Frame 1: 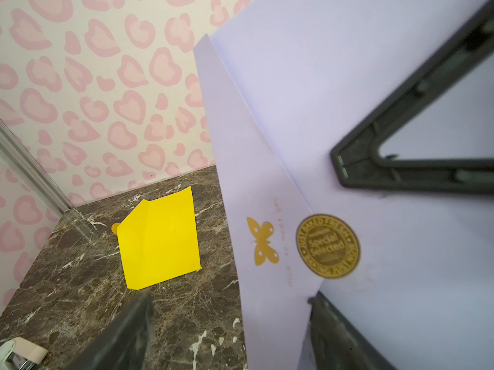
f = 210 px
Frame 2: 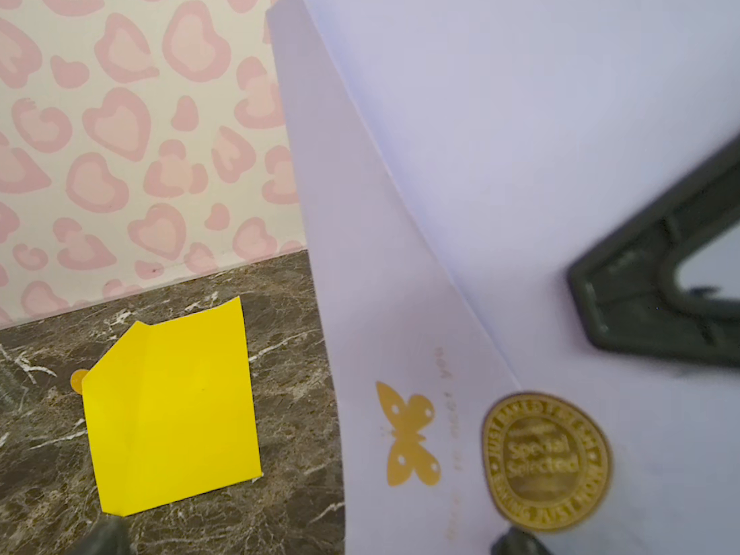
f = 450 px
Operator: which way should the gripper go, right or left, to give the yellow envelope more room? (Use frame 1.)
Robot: right
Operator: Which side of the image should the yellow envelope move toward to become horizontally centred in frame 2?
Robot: right
